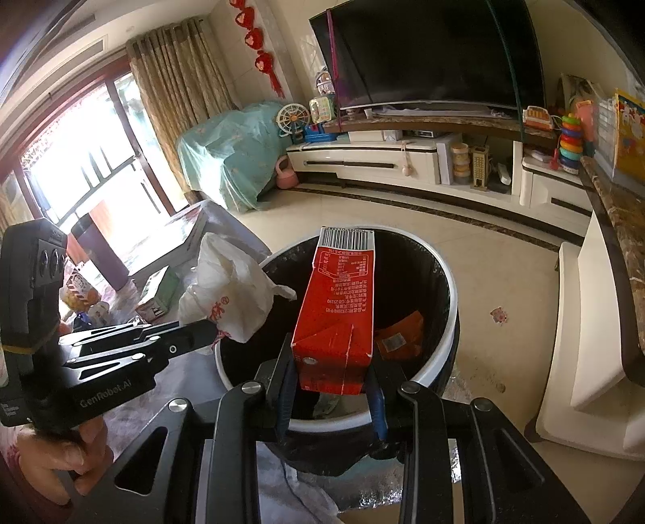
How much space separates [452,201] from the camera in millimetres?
1049

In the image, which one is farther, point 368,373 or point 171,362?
point 171,362

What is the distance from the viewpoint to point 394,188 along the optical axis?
1253mm

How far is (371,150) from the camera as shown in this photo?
45.26 inches

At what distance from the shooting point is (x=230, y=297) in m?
0.171

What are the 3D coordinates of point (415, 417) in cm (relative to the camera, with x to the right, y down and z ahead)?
(2.6, 4.1, 6.1)

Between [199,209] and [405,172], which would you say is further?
[405,172]

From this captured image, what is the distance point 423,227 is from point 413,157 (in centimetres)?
34.1

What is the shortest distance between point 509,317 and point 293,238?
40.01 inches

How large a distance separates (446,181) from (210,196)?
1.730 m

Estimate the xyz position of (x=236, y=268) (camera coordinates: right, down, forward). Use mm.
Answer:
(-68, -7, 180)

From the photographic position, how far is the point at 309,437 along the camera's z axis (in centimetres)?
12.1

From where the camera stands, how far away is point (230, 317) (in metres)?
0.171

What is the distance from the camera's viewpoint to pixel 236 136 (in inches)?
60.67

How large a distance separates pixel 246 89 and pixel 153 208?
1.916 m

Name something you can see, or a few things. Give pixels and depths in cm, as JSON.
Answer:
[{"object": "red carton", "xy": [337, 318], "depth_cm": 9.9}]

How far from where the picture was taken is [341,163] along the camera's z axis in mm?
1355

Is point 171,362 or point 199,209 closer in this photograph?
point 171,362
